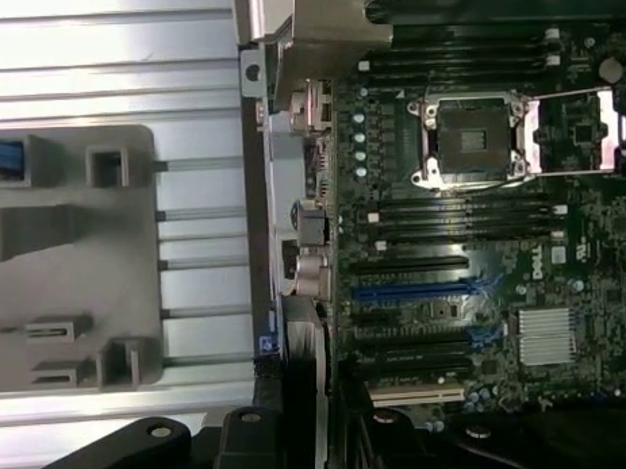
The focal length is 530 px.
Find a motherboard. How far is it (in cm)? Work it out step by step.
Pixel: (479, 177)
Opposite edges: (479, 27), (482, 410)
Size in the image = √((482 − 479)² + (410 − 27)²) = 383 px
True size ≈ 30.4 cm
Distance = focal length × true size / size in the image = 530 × 30.4 / 383 = 42.1 cm
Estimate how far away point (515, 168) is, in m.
0.416
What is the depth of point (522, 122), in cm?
41.4
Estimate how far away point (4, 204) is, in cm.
41.6
